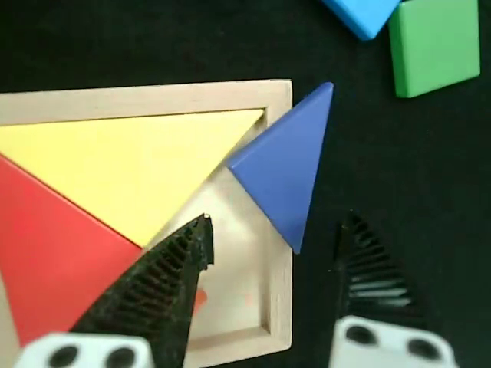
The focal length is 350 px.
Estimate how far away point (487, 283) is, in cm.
20.9
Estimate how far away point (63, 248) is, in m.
0.138
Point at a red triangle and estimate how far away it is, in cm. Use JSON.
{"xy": [54, 261], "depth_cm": 13.9}
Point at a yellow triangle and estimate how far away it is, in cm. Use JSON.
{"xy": [131, 161], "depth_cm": 13.7}
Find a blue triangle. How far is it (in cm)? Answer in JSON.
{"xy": [285, 172], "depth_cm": 14.7}
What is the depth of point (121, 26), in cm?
12.5
